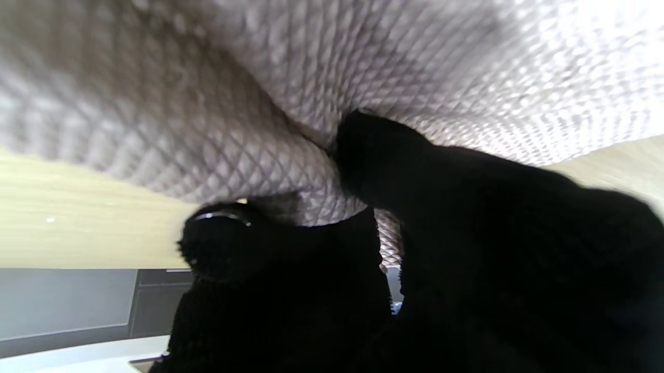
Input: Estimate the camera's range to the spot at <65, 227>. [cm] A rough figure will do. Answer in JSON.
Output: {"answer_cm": 17}
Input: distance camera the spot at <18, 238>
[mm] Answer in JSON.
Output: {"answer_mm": 190}
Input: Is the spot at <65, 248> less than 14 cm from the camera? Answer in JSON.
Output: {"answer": false}
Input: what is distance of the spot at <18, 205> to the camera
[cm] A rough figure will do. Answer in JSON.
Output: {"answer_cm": 14}
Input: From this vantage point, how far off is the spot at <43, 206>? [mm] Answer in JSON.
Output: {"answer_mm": 139}
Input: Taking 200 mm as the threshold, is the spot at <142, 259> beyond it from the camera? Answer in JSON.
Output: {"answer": true}
